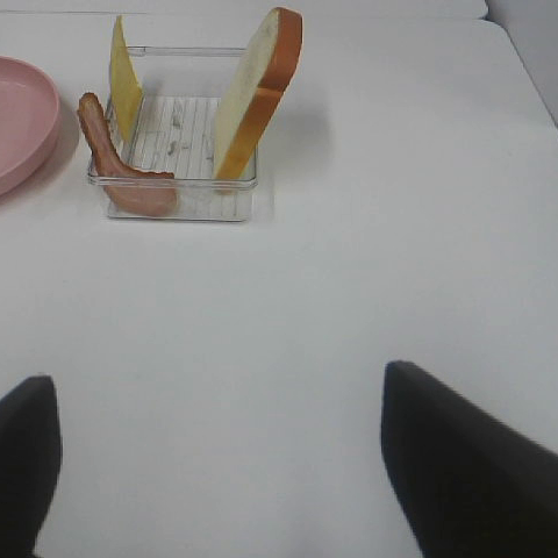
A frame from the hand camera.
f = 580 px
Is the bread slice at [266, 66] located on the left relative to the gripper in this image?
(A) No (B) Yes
(A) No
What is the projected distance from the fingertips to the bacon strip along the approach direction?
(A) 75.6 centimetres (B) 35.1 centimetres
(B) 35.1 centimetres
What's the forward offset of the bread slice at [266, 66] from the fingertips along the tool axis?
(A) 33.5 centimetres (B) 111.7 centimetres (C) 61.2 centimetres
(A) 33.5 centimetres
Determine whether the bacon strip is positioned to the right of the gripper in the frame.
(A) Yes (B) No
(B) No
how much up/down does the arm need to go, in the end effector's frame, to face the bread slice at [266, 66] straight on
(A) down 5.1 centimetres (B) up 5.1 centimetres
(B) up 5.1 centimetres
